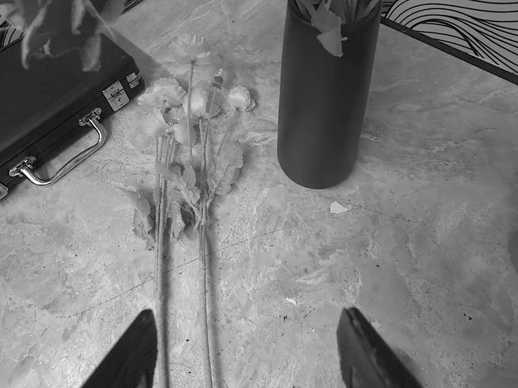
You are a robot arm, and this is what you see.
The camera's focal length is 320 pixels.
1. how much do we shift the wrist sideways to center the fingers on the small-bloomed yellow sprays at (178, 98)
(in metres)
Left by 0.100 m.
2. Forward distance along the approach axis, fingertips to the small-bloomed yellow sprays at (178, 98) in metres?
0.402 m.
